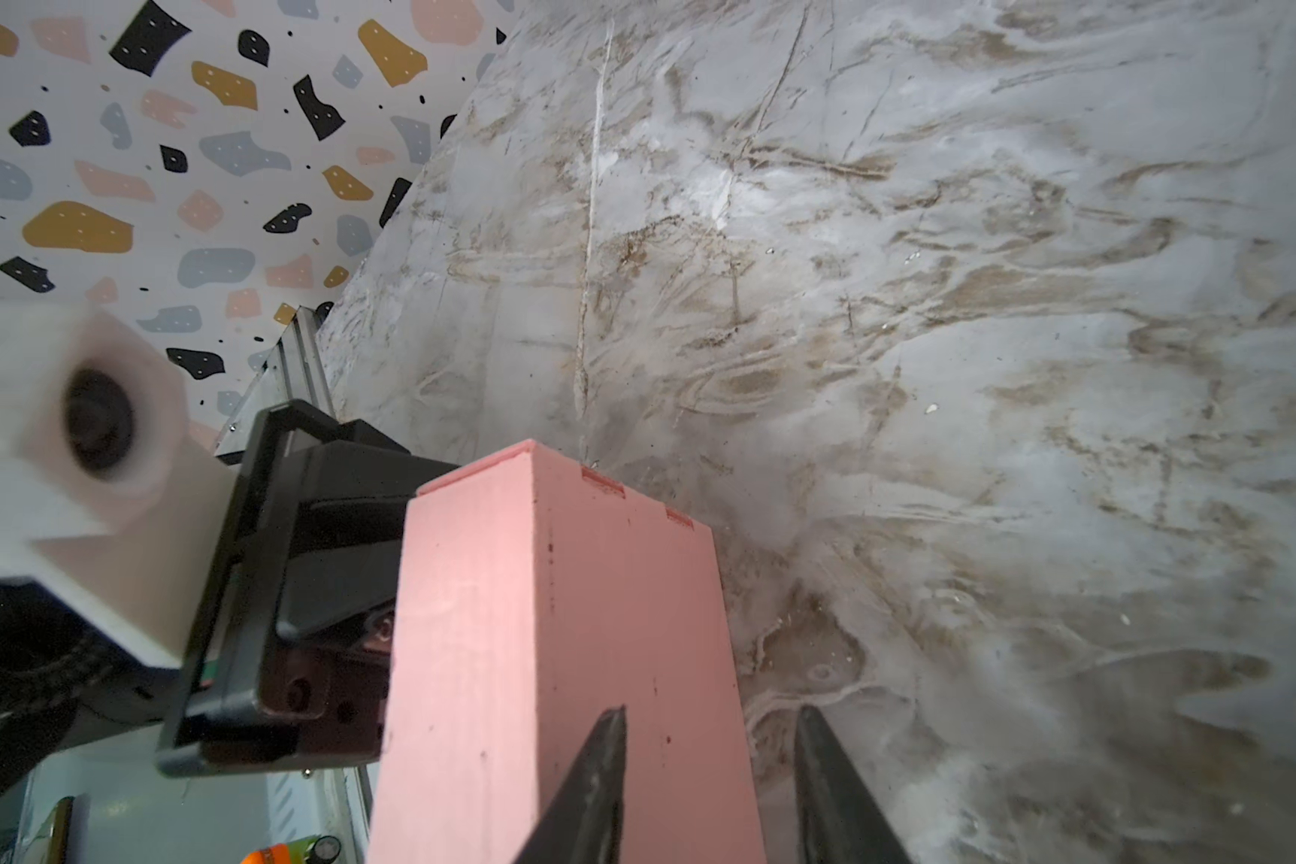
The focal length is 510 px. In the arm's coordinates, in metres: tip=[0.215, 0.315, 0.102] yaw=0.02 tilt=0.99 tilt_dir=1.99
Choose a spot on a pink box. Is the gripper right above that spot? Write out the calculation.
Pink box: pixel (562, 606)
Spot straight below the gripper: (840, 712)
Gap right in the picture ~ -0.030 m
Gap up in the picture ~ 0.023 m
Picture right, in the arm's axes = (cos(yaw), sin(yaw)) = (cos(0.02), sin(0.02)) = (1.000, 0.020)
Picture up, in the arm's axes = (-sin(yaw), cos(yaw)) = (-0.020, 1.000)
Move = gap right * picture right + gap up * picture up = -0.030 * (1.000, 0.020) + 0.023 * (-0.020, 1.000) = (-0.030, 0.022) m
Target = tip + move = (0.215, 0.315) + (-0.030, 0.022) = (0.185, 0.337) m
Distance to move = sqrt((-0.030)**2 + 0.022**2) = 0.037 m
Lined up (within 0.02 m)? 0.037 >= 0.02, so no
